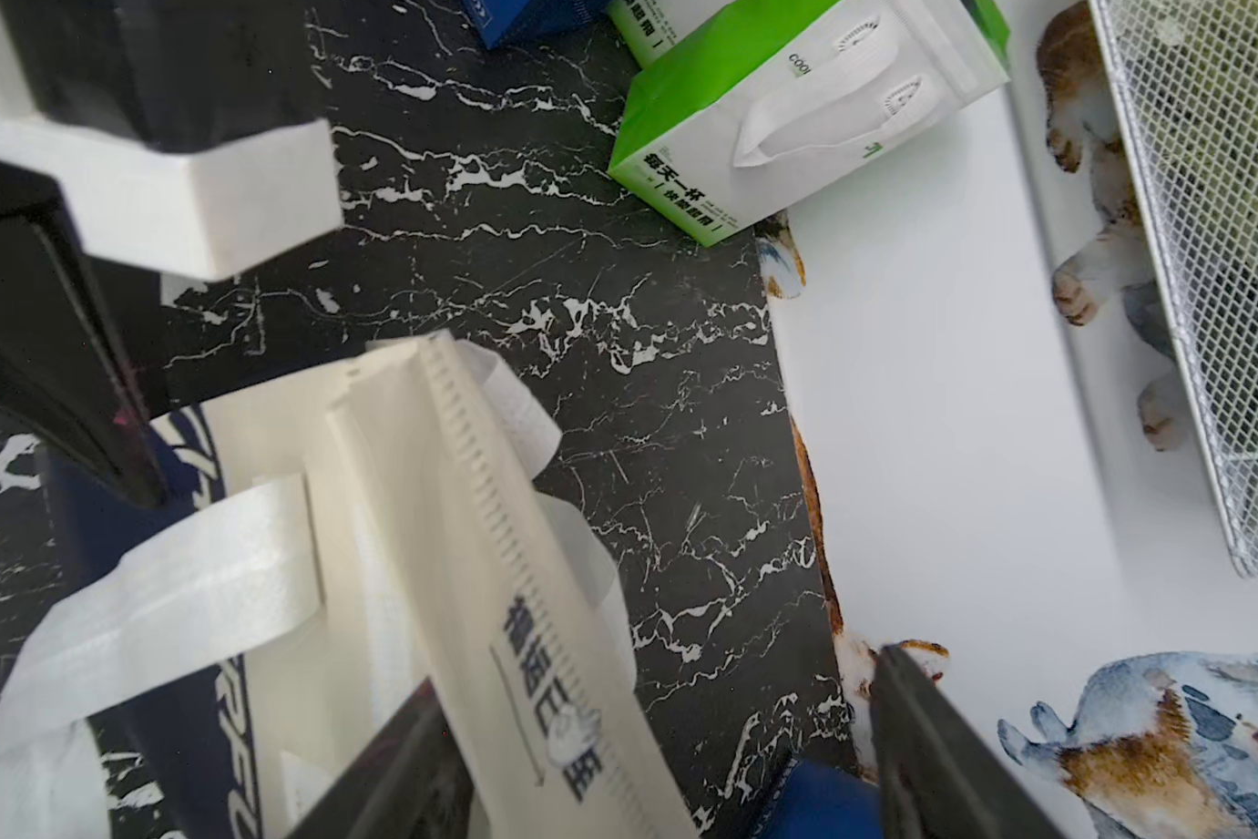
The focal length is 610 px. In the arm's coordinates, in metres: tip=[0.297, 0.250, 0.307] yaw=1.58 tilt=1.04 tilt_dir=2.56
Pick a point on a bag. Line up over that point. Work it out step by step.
Bag: at (859, 46)
Going straight down, the gripper lands at: (641, 670)
Error right in the picture ~ 0.193 m
Error up in the picture ~ 0.277 m
Picture right, in the arm's axes = (cos(yaw), sin(yaw)) = (cos(1.58), sin(1.58)) = (-0.009, 1.000)
Picture up, in the arm's axes = (-sin(yaw), cos(yaw)) = (-1.000, -0.009)
Move = error right * picture right + error up * picture up = 0.193 * (-0.009, 1.000) + 0.277 * (-1.000, -0.009) = (-0.279, 0.191) m
New position = tip + move = (0.297, 0.250) + (-0.279, 0.191) = (0.018, 0.441) m
Distance to move = sqrt((-0.279)**2 + 0.191**2) = 0.338 m
Already lined up (within 0.02 m)? 0.338 >= 0.02, so no
